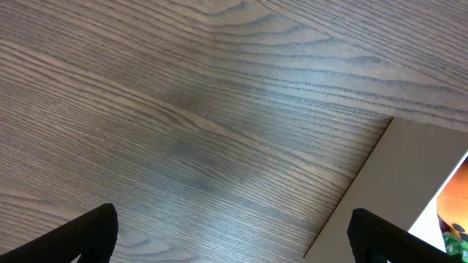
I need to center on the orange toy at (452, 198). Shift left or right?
Right
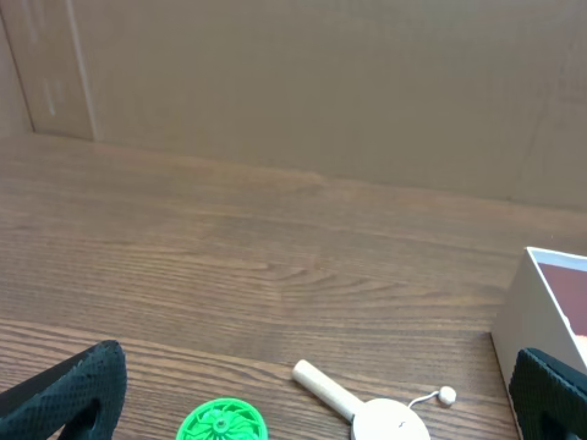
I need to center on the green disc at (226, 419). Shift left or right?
Left
